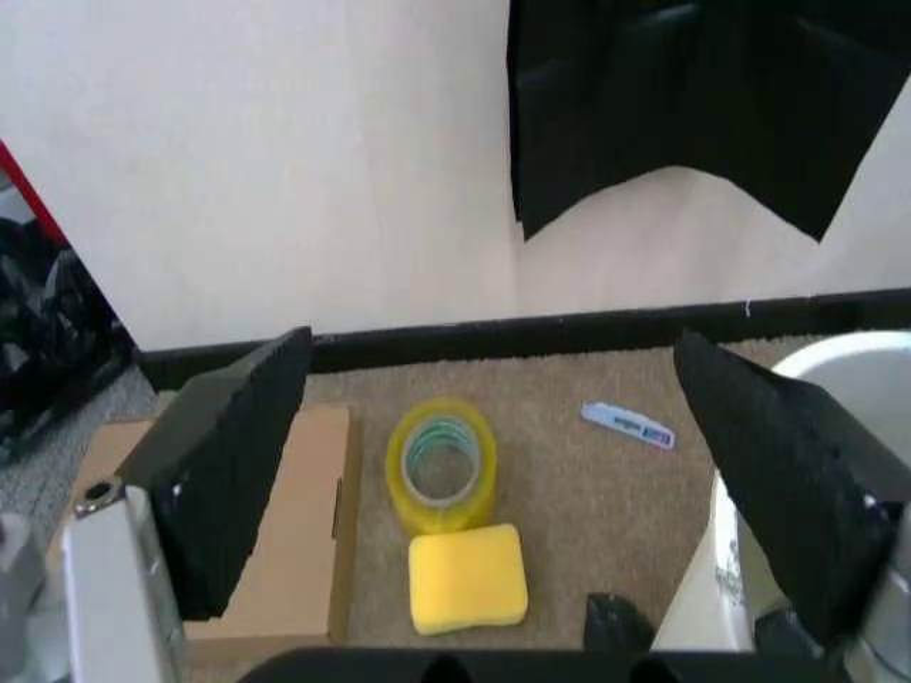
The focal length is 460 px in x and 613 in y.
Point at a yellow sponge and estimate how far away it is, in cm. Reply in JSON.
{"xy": [466, 575], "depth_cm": 45.0}
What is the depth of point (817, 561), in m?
0.078
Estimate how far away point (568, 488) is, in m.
0.521
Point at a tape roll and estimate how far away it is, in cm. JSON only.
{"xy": [450, 423], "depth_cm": 52.8}
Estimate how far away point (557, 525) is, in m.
0.501
